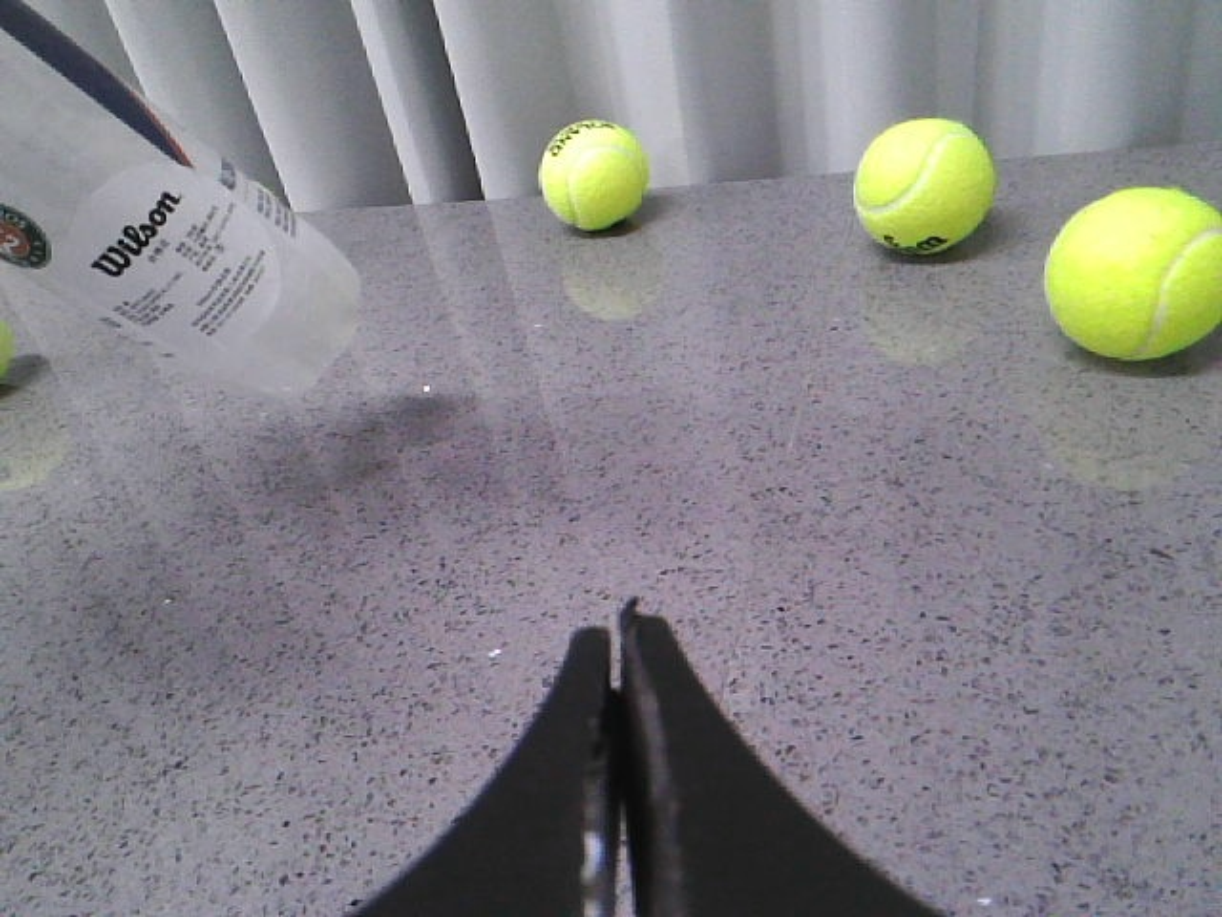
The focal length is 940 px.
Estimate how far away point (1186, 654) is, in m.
0.265
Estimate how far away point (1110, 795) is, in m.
0.235
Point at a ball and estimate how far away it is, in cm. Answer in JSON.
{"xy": [1135, 258], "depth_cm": 35.0}
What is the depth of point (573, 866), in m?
0.067
